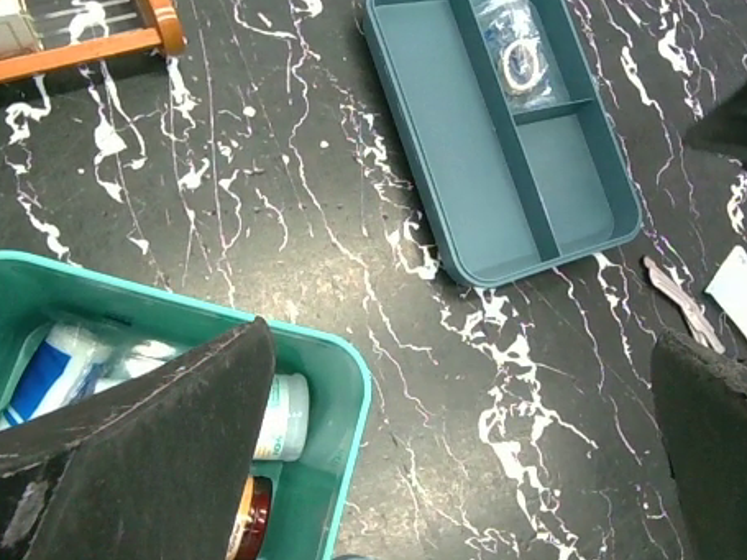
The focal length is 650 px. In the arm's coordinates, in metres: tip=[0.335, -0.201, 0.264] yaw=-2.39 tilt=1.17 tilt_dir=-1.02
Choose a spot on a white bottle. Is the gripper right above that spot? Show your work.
White bottle: at (283, 436)
Going straight down, the gripper lands at: (292, 386)
Error right in the image ≈ -0.003 m
Error up in the image ≈ -0.023 m
Image right, in the arm's axes = (cos(yaw), sin(yaw)) = (cos(-2.39), sin(-2.39)) = (-0.731, -0.683)
Image up, in the arm's axes = (-sin(yaw), cos(yaw)) = (0.683, -0.731)
Move = error right × image right + error up × image up = -0.003 × (-0.731, -0.683) + (-0.023) × (0.683, -0.731) = (-0.014, 0.019) m
New position = tip + move = (0.335, -0.201) + (-0.014, 0.019) = (0.321, -0.182) m
Length of the move = √((-0.014)² + 0.019²) = 0.024 m
Lined up (within 0.02 m)? 0.024 ≥ 0.02, so no
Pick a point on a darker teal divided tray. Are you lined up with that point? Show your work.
Darker teal divided tray: at (527, 192)
Going straight down, the gripper lands at: (292, 386)
Error right in the image ≈ 0.155 m
Error up in the image ≈ 0.138 m
Image right, in the arm's axes = (cos(yaw), sin(yaw)) = (cos(-2.39), sin(-2.39)) = (-0.731, -0.683)
Image up, in the arm's axes = (-sin(yaw), cos(yaw)) = (0.683, -0.731)
Move = error right × image right + error up × image up = 0.155 × (-0.731, -0.683) + 0.138 × (0.683, -0.731) = (-0.019, -0.207) m
New position = tip + move = (0.335, -0.201) + (-0.019, -0.207) = (0.316, -0.408) m
Length of the move = √((-0.019)² + (-0.207)²) = 0.208 m
Lined up (within 0.02 m)? 0.208 ≥ 0.02, so no
